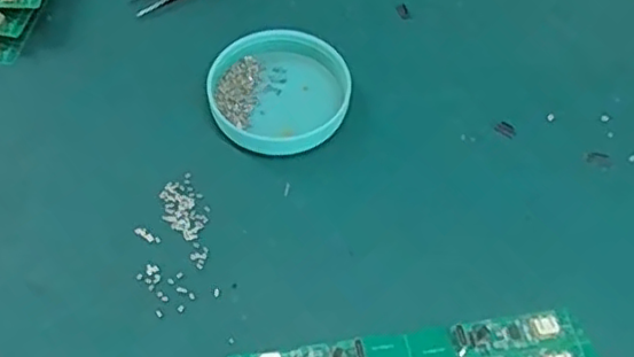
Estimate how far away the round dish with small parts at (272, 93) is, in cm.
33.7
